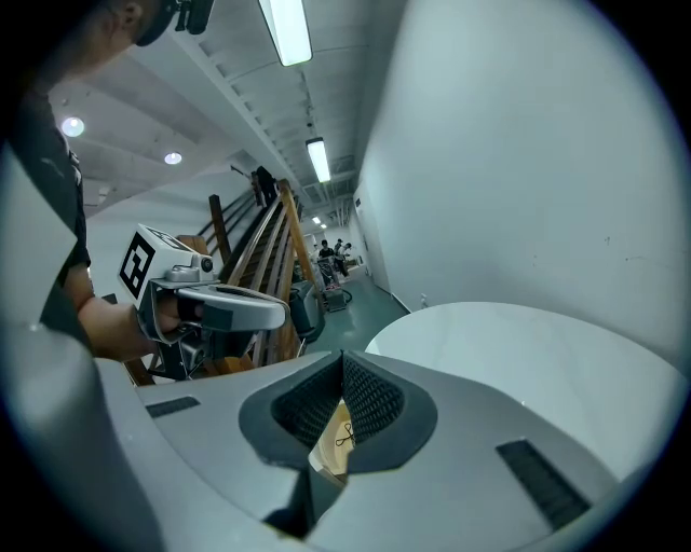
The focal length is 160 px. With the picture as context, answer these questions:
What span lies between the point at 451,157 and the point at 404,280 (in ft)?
4.63

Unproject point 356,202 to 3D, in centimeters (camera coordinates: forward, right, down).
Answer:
(306.2, 21.2, -143.1)

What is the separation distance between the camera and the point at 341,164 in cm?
263.3

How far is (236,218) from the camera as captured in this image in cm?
309.9

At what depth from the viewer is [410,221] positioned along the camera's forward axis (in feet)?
4.14

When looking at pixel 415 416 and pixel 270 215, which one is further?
pixel 270 215

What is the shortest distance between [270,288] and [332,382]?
1.35 metres

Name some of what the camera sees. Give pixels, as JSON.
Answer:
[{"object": "drawer", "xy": [332, 442]}]

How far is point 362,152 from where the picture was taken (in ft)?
6.40

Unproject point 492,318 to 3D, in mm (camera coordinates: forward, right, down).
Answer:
(389, 447, 135)

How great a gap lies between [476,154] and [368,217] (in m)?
2.27

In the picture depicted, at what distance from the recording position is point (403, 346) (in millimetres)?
433

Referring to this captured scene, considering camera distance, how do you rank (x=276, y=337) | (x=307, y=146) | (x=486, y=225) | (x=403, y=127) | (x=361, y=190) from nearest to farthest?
(x=486, y=225), (x=403, y=127), (x=276, y=337), (x=307, y=146), (x=361, y=190)

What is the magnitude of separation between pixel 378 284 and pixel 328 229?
2.00m

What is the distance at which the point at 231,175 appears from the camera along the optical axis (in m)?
2.98

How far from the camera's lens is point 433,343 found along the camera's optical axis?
0.40 m

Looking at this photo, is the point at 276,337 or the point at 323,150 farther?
the point at 323,150

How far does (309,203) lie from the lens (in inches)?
148.73
